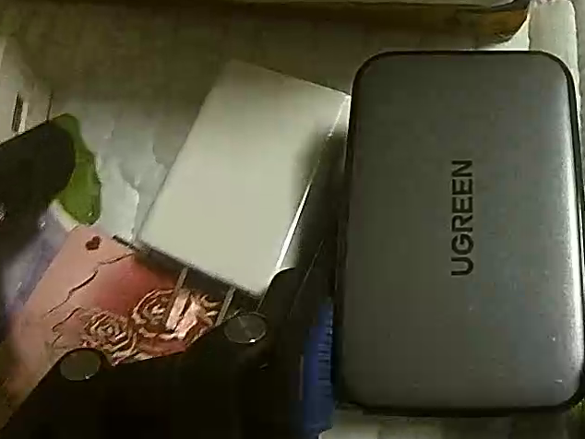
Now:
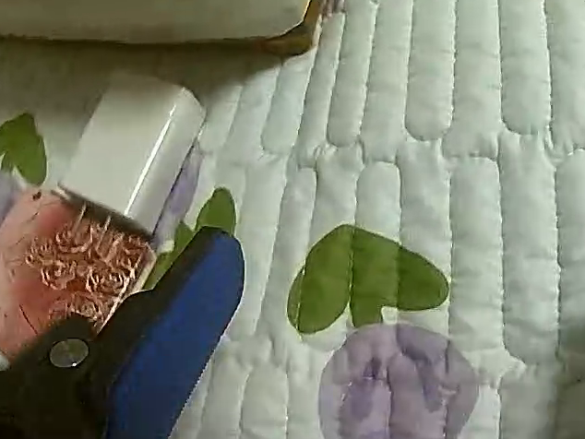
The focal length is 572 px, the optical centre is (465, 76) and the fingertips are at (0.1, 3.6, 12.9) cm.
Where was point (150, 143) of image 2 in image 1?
[295, 173]
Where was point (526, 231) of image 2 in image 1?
out of view
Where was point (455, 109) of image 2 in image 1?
out of view
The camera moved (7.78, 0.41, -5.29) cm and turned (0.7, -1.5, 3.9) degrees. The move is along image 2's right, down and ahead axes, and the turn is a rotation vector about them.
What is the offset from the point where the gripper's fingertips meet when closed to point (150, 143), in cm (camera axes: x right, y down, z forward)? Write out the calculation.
Match in image 1: (295, 173)
Lens distortion: too large to triangulate
Estimated depth ≈ 17.3 cm
Right of the camera ≈ -10.8 cm
Down from the camera ≈ 2.3 cm
Offset = (right, down, depth) − fingertips = (-10.8, 2.3, 17.3) − (0.1, 3.6, 12.9) = (-10.9, -1.3, 4.4) cm
Is that point where the fingertips would close? no
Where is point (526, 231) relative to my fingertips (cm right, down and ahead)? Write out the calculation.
Match in image 1: out of view, so can't triangulate
Estimated depth ≈ 15.0 cm
Right of the camera ≈ 1.7 cm
Down from the camera ≈ 4.2 cm
Offset = (right, down, depth) − fingertips = (1.7, 4.2, 15.0) − (0.1, 3.6, 12.9) = (1.6, 0.6, 2.1) cm
Is that point where the fingertips would close? no
